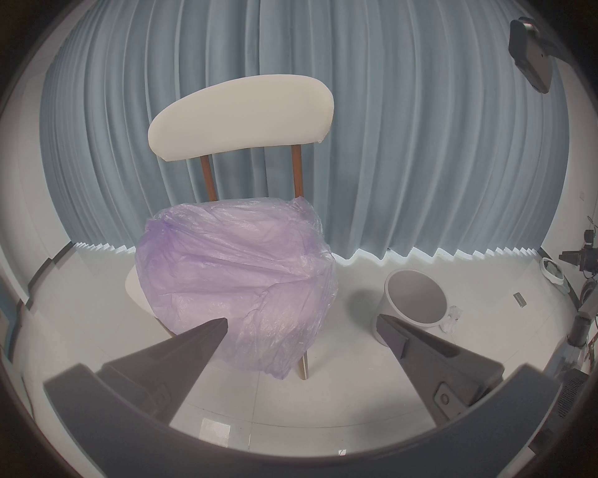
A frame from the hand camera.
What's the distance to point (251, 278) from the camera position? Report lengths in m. 0.220 meters
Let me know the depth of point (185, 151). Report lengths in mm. 351 millimeters
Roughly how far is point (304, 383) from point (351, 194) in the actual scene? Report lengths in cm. 75.5 centimeters
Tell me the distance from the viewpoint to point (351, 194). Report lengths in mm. 684 millimeters
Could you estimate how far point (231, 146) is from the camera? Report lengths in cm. 39.4 centimeters
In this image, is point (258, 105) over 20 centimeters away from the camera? yes
